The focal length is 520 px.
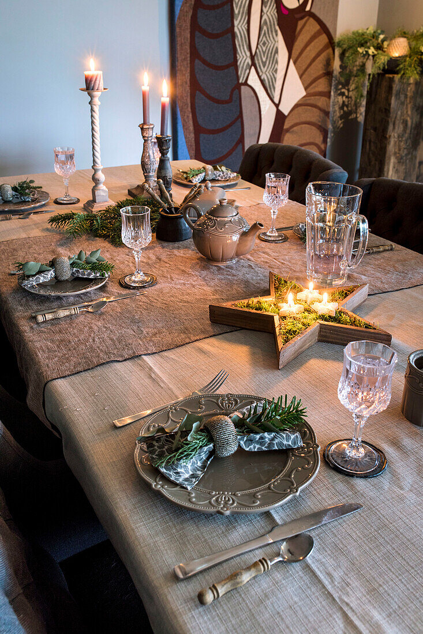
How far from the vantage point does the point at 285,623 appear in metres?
0.52

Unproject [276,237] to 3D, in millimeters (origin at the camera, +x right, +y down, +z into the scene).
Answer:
(200, -248, 1600)

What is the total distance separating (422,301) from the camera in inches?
46.9

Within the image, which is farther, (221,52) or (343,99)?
(343,99)

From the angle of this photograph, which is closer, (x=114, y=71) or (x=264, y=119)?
(x=114, y=71)

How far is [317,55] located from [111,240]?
3.09m

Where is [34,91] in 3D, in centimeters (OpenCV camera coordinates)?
(-102, -131, 299)

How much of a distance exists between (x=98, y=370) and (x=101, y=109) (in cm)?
275

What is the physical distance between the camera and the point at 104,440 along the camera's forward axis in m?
0.76

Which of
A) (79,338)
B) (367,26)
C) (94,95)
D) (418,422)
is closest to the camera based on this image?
(418,422)

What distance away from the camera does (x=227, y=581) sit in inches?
21.5

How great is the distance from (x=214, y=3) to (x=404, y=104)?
4.76 feet

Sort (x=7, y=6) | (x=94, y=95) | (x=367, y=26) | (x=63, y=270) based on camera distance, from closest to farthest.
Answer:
(x=63, y=270), (x=94, y=95), (x=7, y=6), (x=367, y=26)

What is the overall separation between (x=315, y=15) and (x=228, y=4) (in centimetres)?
76

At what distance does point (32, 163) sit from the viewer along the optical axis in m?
3.19

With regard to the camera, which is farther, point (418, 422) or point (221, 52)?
point (221, 52)

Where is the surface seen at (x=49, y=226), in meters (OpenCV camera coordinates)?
(-0.53, -0.30, 1.69)

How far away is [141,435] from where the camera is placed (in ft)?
2.39

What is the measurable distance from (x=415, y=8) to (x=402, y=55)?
1.80ft

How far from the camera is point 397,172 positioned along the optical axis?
12.5 feet

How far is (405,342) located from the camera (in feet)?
3.36

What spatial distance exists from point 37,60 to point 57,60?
11 centimetres

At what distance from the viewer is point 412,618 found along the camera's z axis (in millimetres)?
520
